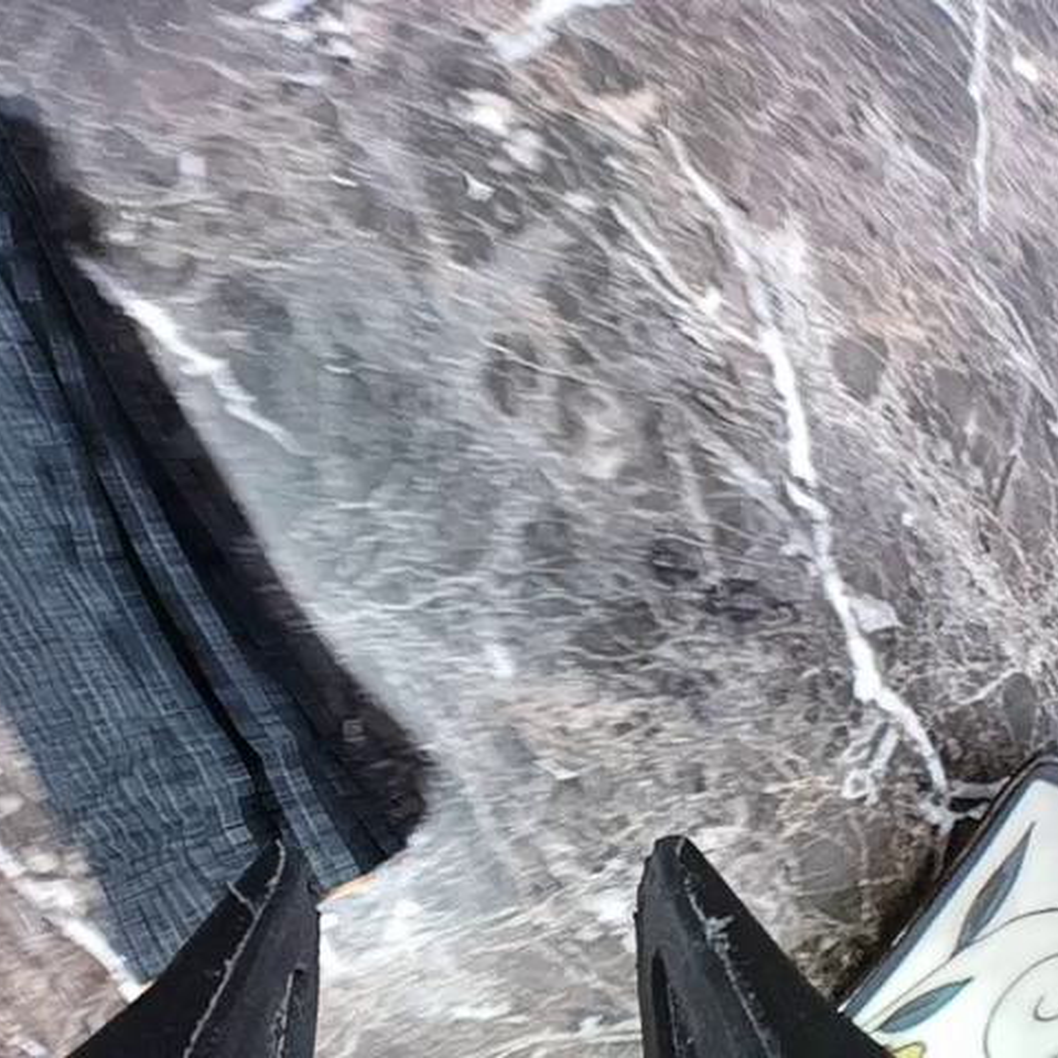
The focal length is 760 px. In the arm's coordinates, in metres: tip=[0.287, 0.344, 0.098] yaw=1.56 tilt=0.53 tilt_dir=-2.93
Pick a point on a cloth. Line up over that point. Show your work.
Cloth: at (157, 706)
Spot straight below the gripper: (519, 769)
Error right in the image ≈ -0.079 m
Error up in the image ≈ 0.017 m
Image right, in the arm's axes = (cos(yaw), sin(yaw)) = (cos(1.56), sin(1.56)) = (0.011, 1.000)
Image up, in the arm's axes = (-sin(yaw), cos(yaw)) = (-1.000, 0.011)
Move = error right × image right + error up × image up = -0.079 × (0.011, 1.000) + 0.017 × (-1.000, 0.011) = (-0.018, -0.079) m
Target = tip + move = (0.287, 0.344) + (-0.018, -0.079) = (0.269, 0.265) m
Length of the move = √((-0.018)² + (-0.079)²) = 0.081 m
Lined up to begin with (within 0.02 m)? 0.081 ≥ 0.02, so no
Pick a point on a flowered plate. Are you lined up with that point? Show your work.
Flowered plate: at (1054, 948)
Spot straight below the gripper: (519, 769)
Error right in the image ≈ 0.153 m
Error up in the image ≈ -0.062 m
Image right, in the arm's axes = (cos(yaw), sin(yaw)) = (cos(1.56), sin(1.56)) = (0.011, 1.000)
Image up, in the arm's axes = (-sin(yaw), cos(yaw)) = (-1.000, 0.011)
Move = error right × image right + error up × image up = 0.153 × (0.011, 1.000) + (-0.062) × (-1.000, 0.011) = (0.064, 0.152) m
Target = tip + move = (0.287, 0.344) + (0.064, 0.152) = (0.351, 0.496) m
Length of the move = √(0.064² + 0.152²) = 0.165 m
Lined up (within 0.02 m)? 0.165 ≥ 0.02, so no
